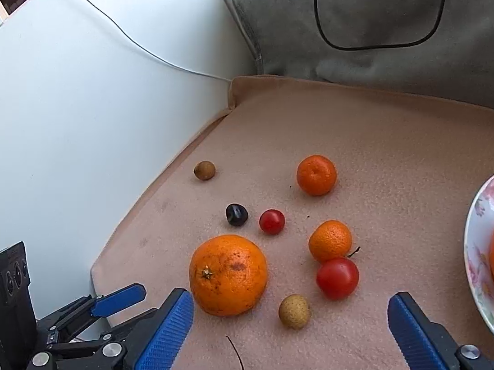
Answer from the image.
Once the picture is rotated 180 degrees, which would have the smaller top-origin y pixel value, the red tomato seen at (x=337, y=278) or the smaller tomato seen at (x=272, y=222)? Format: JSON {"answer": "the red tomato"}
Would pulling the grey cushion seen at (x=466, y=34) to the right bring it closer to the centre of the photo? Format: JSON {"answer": "no"}
